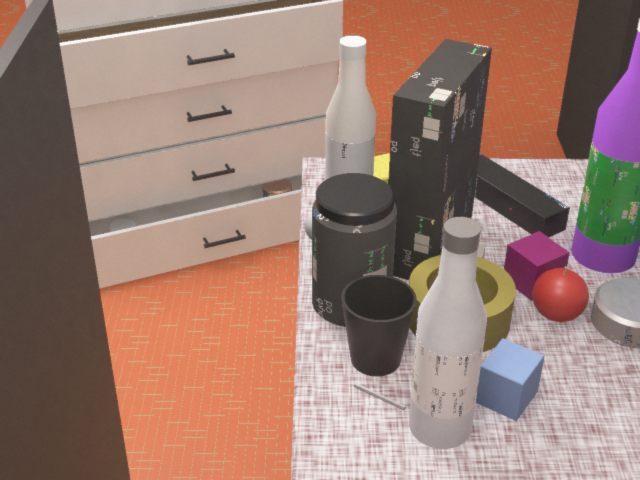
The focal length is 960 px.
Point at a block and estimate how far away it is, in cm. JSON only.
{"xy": [509, 379], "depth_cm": 90.1}
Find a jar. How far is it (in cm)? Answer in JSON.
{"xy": [350, 237], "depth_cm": 95.9}
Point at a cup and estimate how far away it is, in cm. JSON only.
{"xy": [377, 337], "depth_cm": 93.2}
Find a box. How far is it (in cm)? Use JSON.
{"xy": [519, 199], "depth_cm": 118.0}
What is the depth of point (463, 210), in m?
1.156
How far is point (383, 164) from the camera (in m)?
1.259
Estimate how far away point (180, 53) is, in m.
2.035
